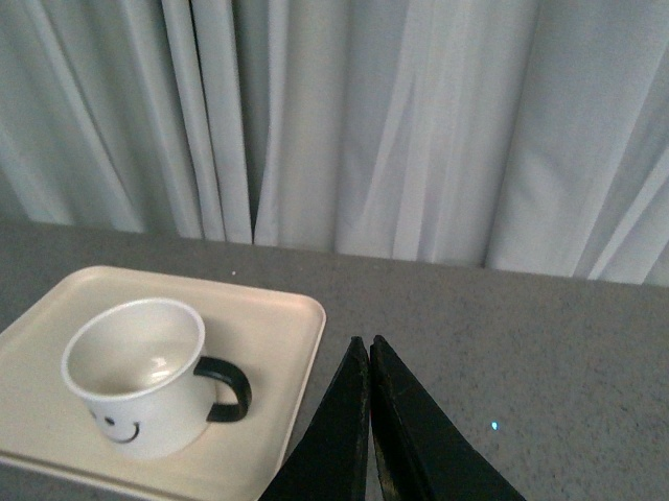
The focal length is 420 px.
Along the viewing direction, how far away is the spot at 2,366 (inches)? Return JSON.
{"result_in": 15.2}
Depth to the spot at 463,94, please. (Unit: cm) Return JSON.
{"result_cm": 40.5}
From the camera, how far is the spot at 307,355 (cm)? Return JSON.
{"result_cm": 40.1}
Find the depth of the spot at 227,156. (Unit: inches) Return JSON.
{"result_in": 18.7}
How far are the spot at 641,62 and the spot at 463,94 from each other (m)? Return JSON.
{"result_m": 0.141}
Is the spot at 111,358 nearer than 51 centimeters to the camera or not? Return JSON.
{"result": true}
